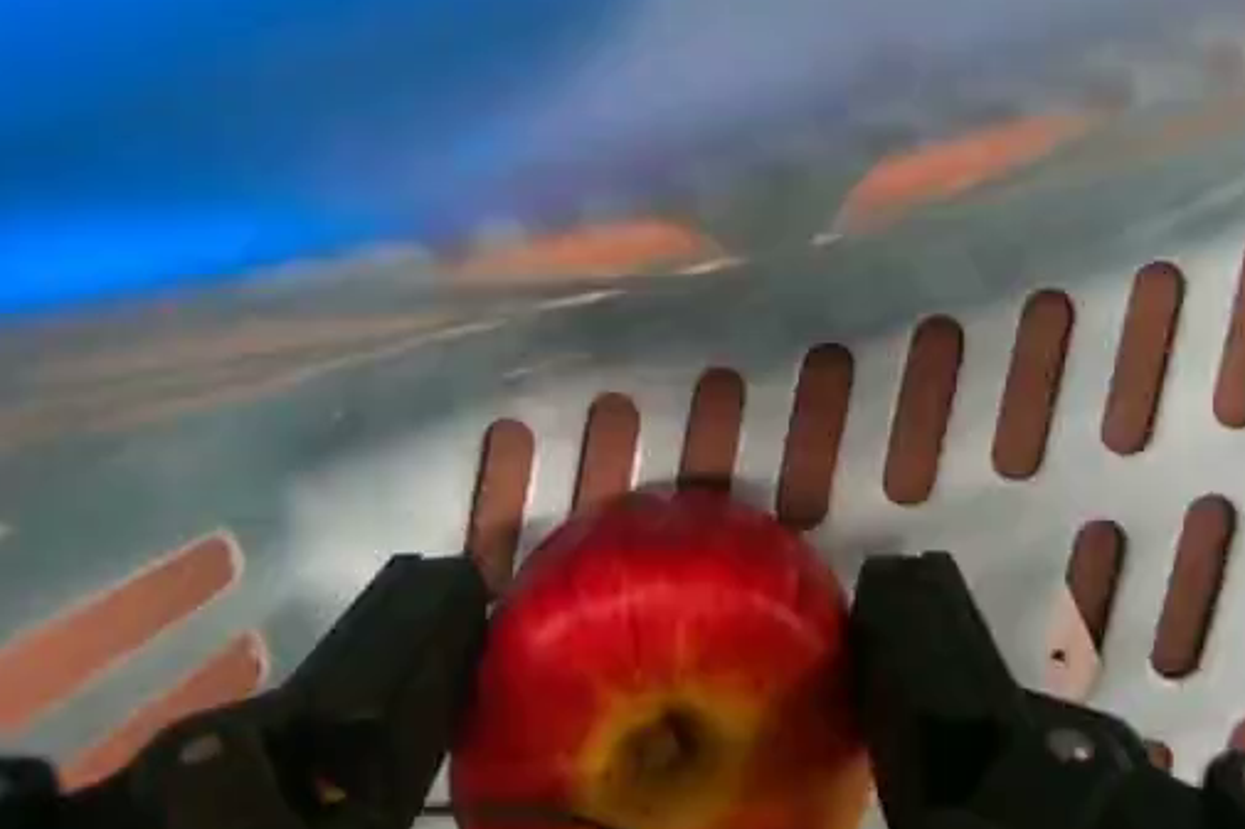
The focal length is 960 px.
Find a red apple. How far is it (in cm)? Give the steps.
Location: (661, 699)
Edges: (477, 678), (849, 678)
Size in the image = 849 - 477 = 372 px
Physical size: about 5.1 cm
Depth = focal length * physical size / size in the image = 960 * 5.1 / 372 = 13.2 cm
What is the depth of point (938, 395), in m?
0.186
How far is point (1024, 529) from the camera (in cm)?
18.8
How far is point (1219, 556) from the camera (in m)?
0.187
